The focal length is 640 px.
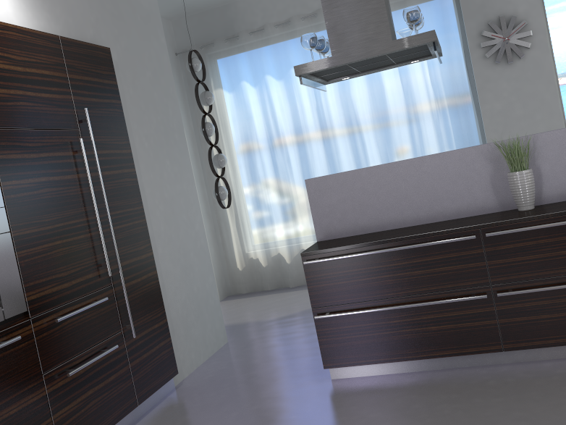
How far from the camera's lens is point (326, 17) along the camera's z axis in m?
4.42

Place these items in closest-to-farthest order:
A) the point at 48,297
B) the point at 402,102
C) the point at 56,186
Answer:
the point at 48,297
the point at 56,186
the point at 402,102

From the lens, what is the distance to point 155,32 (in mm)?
5425

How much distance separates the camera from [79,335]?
365 centimetres

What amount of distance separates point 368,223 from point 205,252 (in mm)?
1746

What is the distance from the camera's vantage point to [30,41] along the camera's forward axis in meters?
3.67

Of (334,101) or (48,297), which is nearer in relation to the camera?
(48,297)

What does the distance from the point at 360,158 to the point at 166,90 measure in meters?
2.74

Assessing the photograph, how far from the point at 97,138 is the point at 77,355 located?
1408 mm

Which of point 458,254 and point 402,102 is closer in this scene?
point 458,254

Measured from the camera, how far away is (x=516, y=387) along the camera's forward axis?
3501 mm

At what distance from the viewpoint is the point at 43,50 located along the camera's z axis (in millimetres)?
3771

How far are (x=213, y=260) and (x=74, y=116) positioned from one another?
161 inches

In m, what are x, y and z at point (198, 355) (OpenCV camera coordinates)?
(-0.68, 1.14, 5.15)

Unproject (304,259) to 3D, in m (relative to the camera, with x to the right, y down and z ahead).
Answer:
(0.14, 0.30, 4.10)

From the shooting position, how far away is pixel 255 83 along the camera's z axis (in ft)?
24.8

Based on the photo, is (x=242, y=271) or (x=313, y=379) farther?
(x=242, y=271)

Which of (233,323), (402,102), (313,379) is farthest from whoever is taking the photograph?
(402,102)

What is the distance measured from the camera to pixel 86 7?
4.43 metres

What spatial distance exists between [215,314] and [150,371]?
1318 mm

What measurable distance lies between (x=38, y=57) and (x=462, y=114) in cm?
469

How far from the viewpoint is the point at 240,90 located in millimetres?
7678

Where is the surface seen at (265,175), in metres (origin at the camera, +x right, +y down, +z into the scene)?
(-0.21, -0.44, 7.71)
